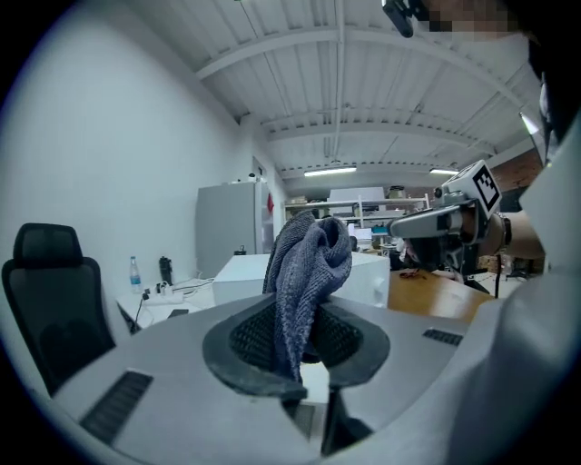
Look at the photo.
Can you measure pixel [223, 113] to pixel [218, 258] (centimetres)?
173.3 cm.
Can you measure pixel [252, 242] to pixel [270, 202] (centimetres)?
40.5 cm.
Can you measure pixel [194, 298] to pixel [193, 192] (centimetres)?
86.8 cm.
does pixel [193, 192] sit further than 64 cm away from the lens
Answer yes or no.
Yes.
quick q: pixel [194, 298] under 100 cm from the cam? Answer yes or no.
Yes.
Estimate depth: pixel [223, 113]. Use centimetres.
131.5 cm.
